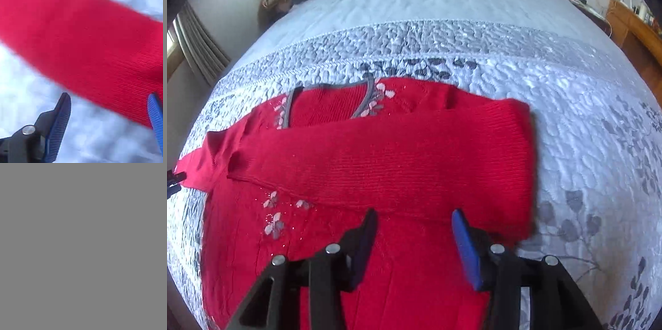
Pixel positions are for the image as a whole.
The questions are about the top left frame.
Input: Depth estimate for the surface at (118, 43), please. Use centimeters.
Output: 17.6
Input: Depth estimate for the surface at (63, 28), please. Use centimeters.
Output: 18.6
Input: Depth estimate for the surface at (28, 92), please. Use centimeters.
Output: 17.1
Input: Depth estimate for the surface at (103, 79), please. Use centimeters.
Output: 16.9
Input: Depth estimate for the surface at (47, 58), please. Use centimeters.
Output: 17.8
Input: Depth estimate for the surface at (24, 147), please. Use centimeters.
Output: 7.2
